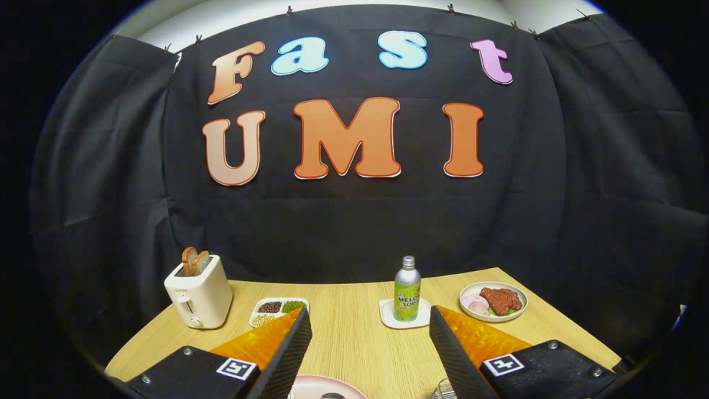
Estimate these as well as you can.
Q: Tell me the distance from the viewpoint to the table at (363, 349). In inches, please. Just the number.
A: 15.9
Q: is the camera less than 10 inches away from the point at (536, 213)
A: No.
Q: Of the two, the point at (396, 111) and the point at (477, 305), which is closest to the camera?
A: point at (477, 305)
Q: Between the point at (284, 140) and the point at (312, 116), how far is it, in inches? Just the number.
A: 5.4
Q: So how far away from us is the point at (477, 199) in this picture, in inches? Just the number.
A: 30.8
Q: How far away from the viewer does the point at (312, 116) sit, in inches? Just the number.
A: 30.2
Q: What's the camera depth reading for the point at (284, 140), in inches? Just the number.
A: 31.0
